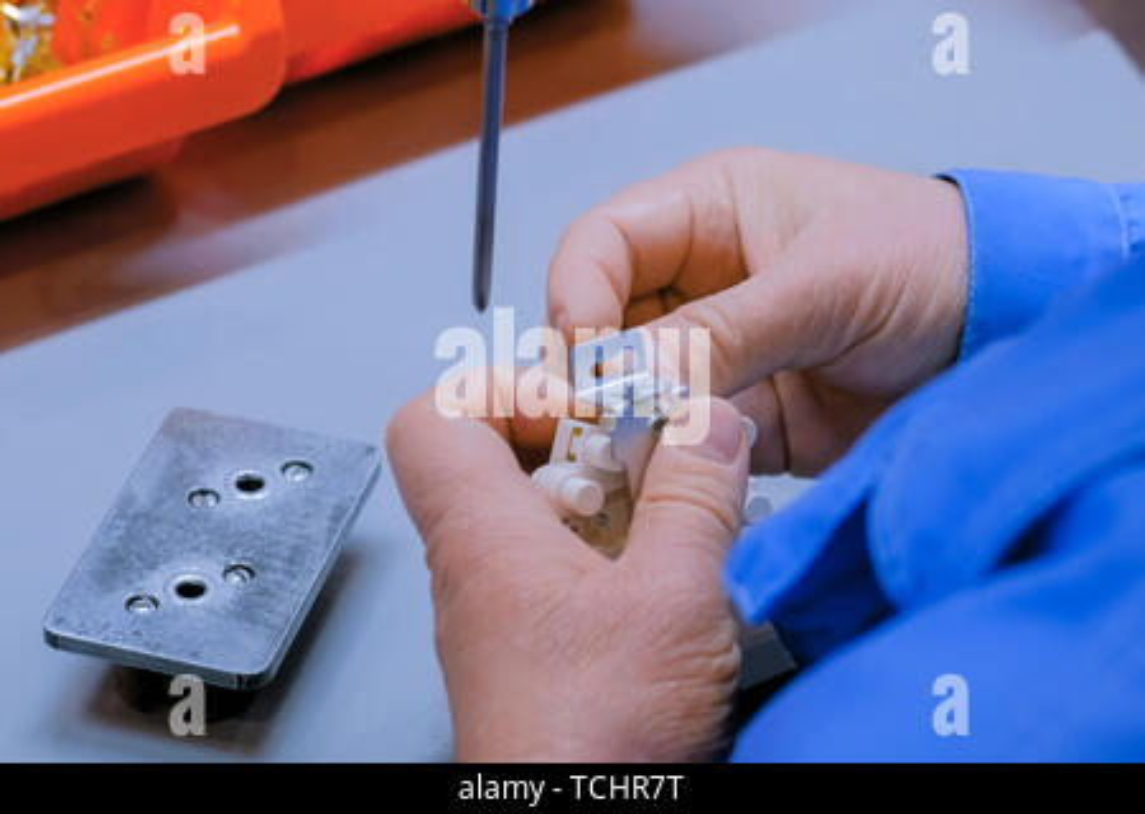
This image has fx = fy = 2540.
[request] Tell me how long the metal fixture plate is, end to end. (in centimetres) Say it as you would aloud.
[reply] Ten centimetres
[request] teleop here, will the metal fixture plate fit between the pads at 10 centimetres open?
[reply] Yep
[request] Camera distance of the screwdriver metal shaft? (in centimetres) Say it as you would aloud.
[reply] Seventy-two centimetres
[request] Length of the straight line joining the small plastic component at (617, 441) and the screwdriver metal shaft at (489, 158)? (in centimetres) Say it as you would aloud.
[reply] Nine centimetres
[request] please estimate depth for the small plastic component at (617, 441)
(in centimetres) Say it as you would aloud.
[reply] Seventy centimetres
